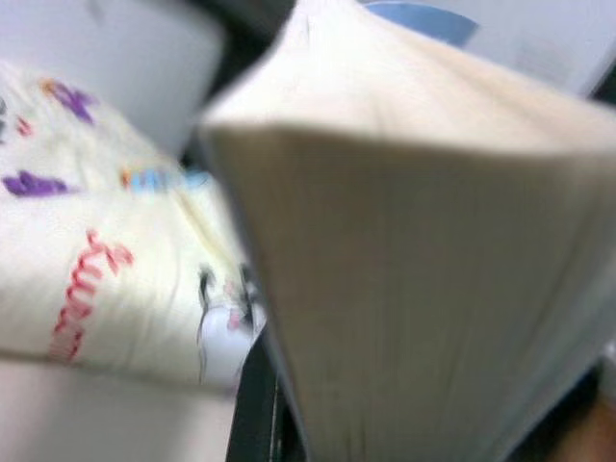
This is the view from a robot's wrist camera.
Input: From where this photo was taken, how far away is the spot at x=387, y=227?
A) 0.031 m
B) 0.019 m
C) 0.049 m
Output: C)
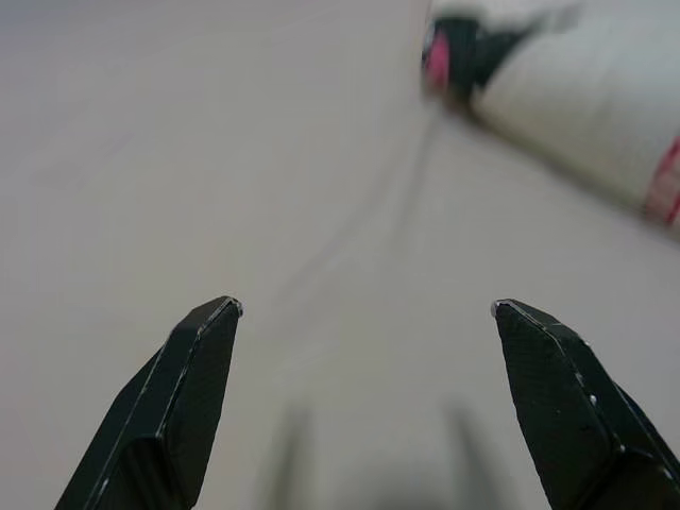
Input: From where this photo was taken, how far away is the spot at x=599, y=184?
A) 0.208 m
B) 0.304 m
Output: B)
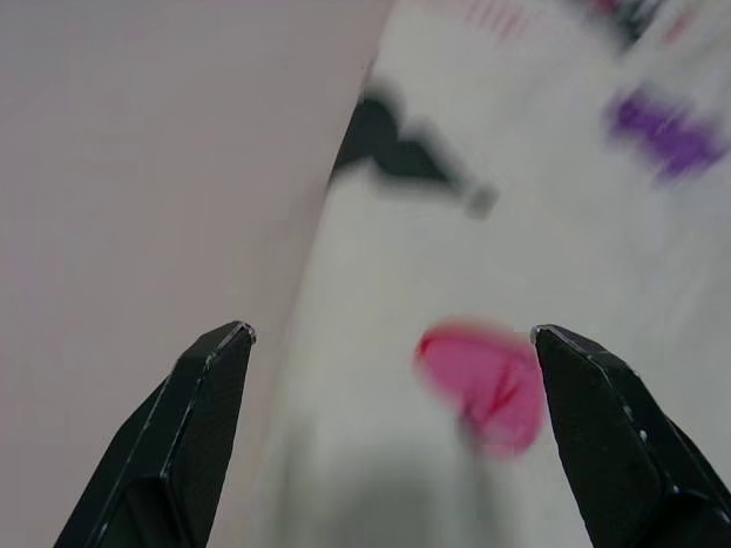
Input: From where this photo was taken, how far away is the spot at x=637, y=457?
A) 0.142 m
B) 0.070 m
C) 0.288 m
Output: B)
